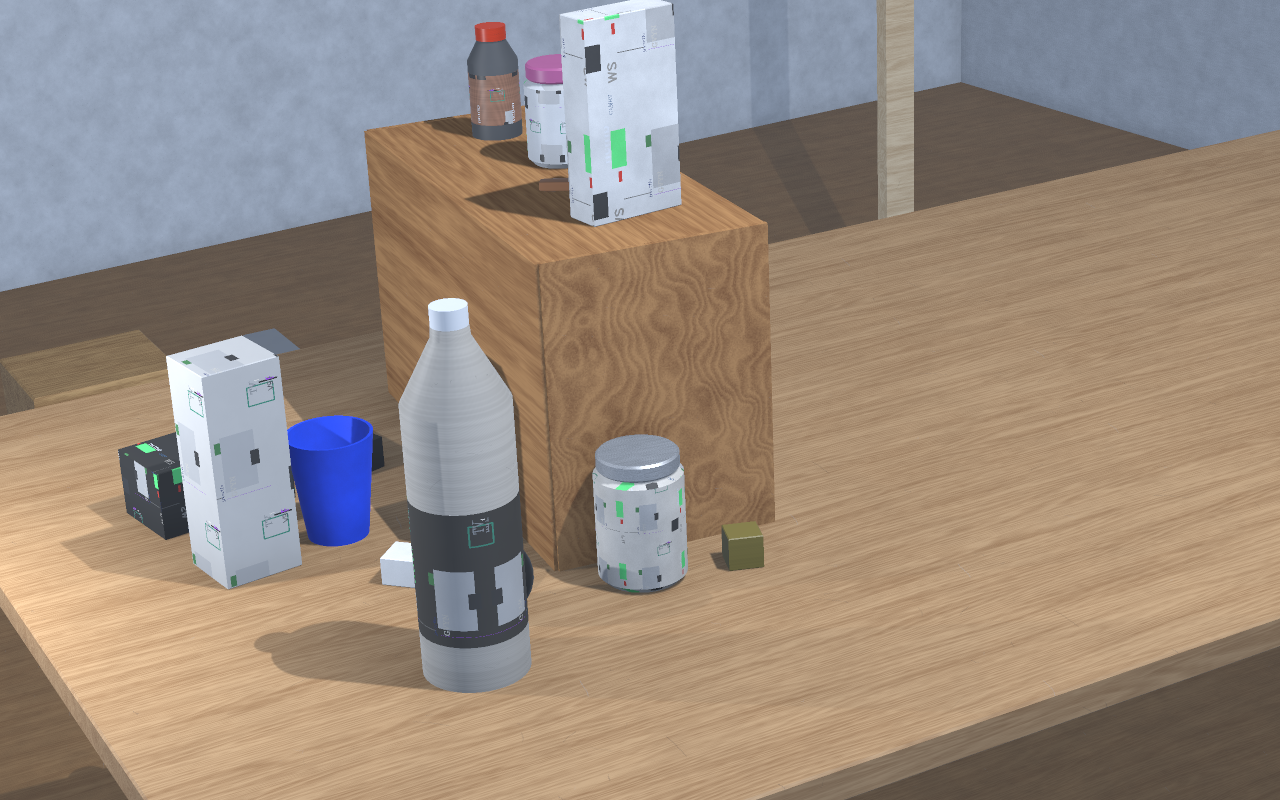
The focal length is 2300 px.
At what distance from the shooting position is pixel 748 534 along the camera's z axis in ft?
6.543

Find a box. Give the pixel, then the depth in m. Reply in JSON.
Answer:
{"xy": [620, 110], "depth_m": 1.972}

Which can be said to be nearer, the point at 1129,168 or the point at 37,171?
the point at 1129,168

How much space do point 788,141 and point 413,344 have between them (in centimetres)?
408.5

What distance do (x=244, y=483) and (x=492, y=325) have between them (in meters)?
0.258

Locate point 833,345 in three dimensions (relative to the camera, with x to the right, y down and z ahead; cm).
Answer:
(21.0, -5.9, 249.1)

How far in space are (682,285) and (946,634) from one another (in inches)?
14.61

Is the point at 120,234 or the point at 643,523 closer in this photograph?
the point at 643,523

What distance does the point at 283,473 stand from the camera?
2009mm

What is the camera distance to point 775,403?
7.700 feet

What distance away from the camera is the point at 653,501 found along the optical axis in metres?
1.932

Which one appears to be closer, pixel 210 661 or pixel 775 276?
pixel 210 661

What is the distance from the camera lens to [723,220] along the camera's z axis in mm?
1994

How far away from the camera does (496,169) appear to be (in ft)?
7.119

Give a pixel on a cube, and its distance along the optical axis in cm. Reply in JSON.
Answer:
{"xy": [742, 546], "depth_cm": 199.2}

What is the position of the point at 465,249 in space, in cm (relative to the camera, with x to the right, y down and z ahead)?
(-15.8, -13.6, 207.6)

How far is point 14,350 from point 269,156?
0.924 m

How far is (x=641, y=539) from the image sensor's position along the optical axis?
6.375ft

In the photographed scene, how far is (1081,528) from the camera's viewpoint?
6.713ft
